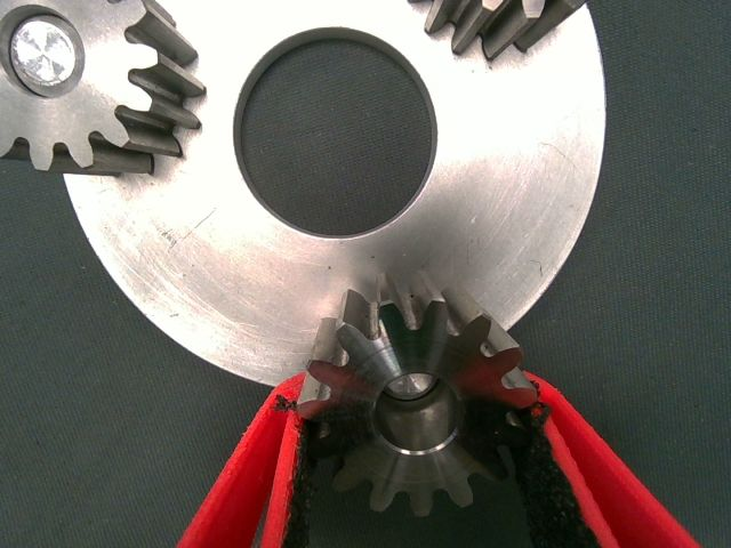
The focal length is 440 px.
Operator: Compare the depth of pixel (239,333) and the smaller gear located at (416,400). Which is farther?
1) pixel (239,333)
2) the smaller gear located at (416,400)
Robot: 1
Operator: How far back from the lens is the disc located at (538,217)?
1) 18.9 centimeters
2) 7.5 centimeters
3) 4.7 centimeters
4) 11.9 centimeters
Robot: 4
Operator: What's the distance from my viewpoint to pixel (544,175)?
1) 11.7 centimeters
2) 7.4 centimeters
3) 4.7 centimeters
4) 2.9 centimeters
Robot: 1
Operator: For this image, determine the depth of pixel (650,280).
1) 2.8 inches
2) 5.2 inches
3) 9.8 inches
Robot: 2
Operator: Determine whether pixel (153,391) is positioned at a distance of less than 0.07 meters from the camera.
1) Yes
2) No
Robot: 2
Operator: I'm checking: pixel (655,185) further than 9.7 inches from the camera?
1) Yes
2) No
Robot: 2
